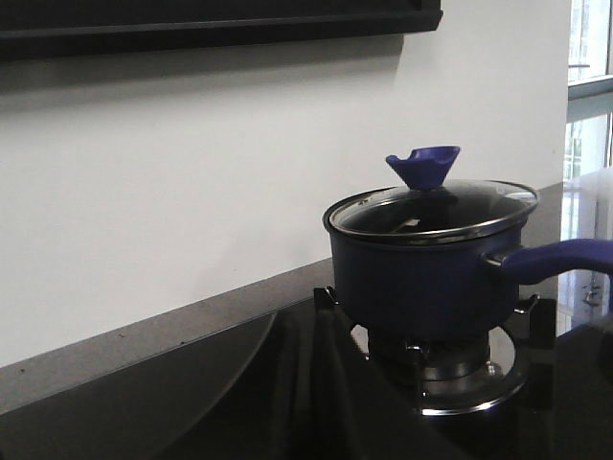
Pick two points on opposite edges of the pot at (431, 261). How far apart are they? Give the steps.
True size ~ 14.9 cm
Opposite edges: (452, 146), (485, 331)
Size in pixels = sqrt((485 - 452)**2 + (331 - 146)**2) = 188 px
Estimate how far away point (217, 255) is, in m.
0.605
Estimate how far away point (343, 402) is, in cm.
7.4
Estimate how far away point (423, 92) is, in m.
0.709
